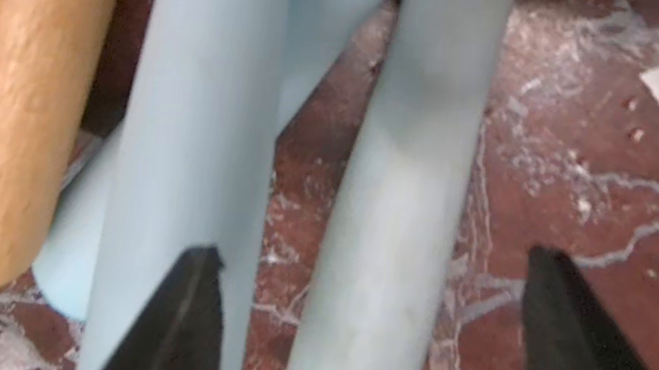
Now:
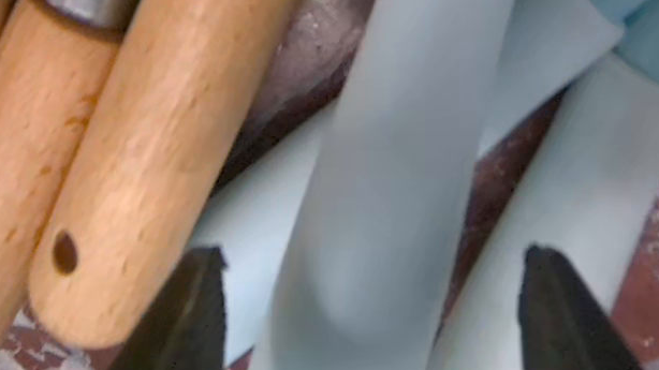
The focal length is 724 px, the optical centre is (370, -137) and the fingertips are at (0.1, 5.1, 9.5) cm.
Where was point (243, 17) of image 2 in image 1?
out of view
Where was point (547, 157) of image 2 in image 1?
[388, 74]
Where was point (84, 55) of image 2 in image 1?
out of view
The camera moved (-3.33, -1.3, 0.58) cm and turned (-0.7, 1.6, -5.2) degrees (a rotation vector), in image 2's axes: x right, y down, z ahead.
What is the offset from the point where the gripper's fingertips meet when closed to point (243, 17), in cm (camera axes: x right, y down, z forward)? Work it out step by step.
Match in image 1: out of view, so can't triangulate
Depth by eye ≈ 10.6 cm
Right of the camera ≈ -1.9 cm
Down from the camera ≈ 2.1 cm
Offset = (right, down, depth) - fingertips = (-1.9, 2.1, 10.6) - (0.1, 5.1, 9.5) = (-2.0, -3.0, 1.1) cm
Between the fingers? no
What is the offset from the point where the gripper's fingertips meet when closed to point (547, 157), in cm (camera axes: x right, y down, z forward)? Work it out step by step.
Match in image 1: (388, 74)
Lens distortion: small
Without the rotation = (388, 74) rotated by (0.7, -1.6, 5.2) degrees = (349, 64)
Shift in x = 349 - 547 = -198 px
Pixels from centre = 349 - 370 = -21 px
Depth = (focal length * move right - pixels from centre * move ahead) / shift = (724 * (-3.33) - (-21) * 0.58) / (-198) = (-2410.92 - (-12.18)) / (-198) = -2398.74 / (-198) = 12.1 cm
Right of the camera ≈ 3.0 cm
Down from the camera ≈ 4.6 cm
Offset = (right, down, depth) - fingertips = (3.0, 4.6, 12.1) - (0.1, 5.1, 9.5) = (2.9, -0.5, 2.6) cm
Between the fingers? no
